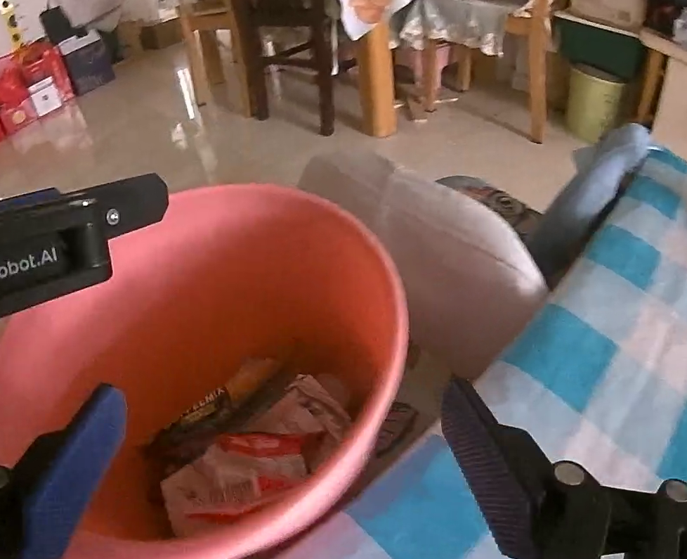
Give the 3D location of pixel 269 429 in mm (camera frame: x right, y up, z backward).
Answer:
(-45, -95, -259)

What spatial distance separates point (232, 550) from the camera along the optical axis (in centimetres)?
11.2

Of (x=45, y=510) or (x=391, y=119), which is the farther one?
(x=391, y=119)

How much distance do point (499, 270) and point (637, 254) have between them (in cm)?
11.9

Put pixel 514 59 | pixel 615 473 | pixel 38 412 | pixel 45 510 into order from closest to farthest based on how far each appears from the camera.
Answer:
pixel 45 510 → pixel 615 473 → pixel 38 412 → pixel 514 59

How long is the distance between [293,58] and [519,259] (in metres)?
1.328

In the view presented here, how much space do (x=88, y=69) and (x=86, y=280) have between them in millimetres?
2972

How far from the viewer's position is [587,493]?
67 millimetres

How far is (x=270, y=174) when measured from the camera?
1.247m

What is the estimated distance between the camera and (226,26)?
1.334m

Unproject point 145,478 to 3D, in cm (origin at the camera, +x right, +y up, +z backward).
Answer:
(-13.9, -14.7, -26.7)

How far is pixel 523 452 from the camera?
82mm

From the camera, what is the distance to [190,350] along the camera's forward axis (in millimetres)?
303

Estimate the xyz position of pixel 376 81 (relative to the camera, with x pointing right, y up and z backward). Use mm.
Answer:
(111, 590, -1209)

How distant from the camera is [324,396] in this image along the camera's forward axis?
0.271 m

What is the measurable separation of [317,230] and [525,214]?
0.463 meters

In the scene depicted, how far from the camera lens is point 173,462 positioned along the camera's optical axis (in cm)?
27.4

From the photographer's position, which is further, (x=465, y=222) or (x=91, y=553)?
(x=465, y=222)

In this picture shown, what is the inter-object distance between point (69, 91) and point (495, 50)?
2.495 metres

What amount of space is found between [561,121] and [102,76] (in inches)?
105.68

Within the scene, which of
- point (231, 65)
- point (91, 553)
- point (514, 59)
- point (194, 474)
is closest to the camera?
point (91, 553)

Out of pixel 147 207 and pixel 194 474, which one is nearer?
pixel 147 207

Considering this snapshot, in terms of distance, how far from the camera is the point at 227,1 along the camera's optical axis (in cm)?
120.3
